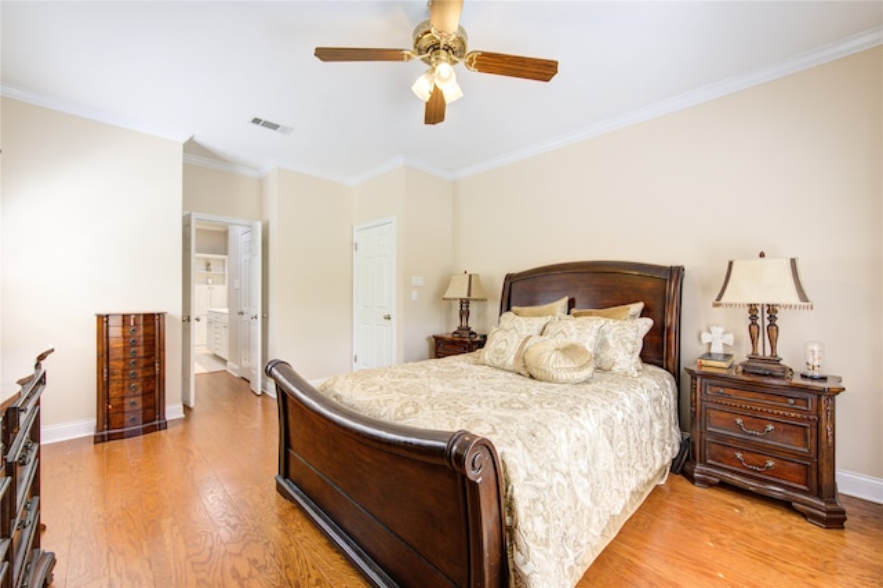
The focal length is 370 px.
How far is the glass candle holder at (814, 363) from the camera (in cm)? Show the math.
Opposite edges: (812, 342), (816, 379)
True span ≈ 21.8 cm
Apparent span = √((816 − 812)² + (379 − 342)²) = 37 px
Depth = focal length × true span ÷ apparent span = 370 × 21.8 ÷ 37 = 218.0 cm
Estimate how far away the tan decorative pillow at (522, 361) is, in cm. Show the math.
Opposite edges: (540, 335), (519, 374)
True span ≈ 28.7 cm
Apparent span = √((540 − 519)² + (374 − 335)²) = 44 px
Depth = focal length × true span ÷ apparent span = 370 × 28.7 ÷ 44 = 241.3 cm
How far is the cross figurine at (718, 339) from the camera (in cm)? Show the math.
Opposite edges: (699, 338), (734, 338)
True span ≈ 24.0 cm
Apparent span = 734 − 699 = 35 px
Depth = focal length × true span ÷ apparent span = 370 × 24.0 ÷ 35 = 253.7 cm
